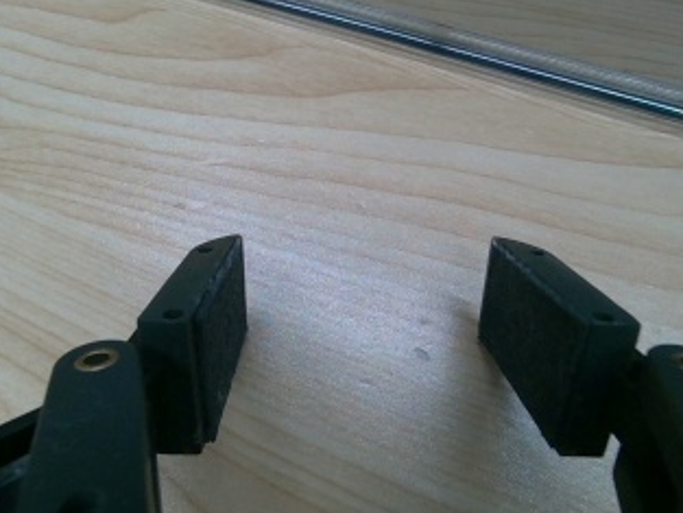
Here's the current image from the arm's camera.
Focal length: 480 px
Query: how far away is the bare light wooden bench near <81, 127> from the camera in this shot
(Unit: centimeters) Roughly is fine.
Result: 13 cm
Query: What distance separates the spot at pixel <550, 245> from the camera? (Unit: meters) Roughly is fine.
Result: 0.12 m
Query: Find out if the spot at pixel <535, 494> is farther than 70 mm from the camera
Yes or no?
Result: yes
